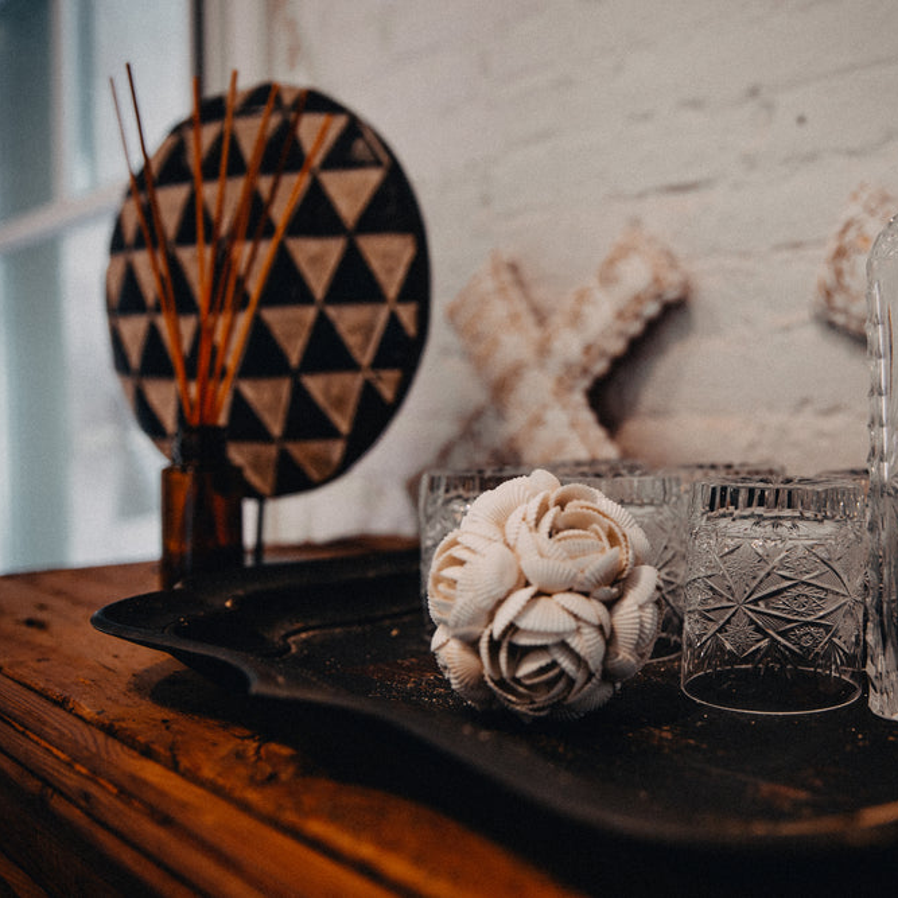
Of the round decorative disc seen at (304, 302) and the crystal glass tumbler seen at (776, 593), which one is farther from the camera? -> the round decorative disc
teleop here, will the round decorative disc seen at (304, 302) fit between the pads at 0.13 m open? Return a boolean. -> false
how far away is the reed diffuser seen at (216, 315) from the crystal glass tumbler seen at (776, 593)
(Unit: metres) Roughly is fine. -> 0.37 m
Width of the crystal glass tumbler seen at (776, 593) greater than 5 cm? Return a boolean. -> true
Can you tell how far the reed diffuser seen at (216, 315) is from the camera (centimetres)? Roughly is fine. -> 59 cm
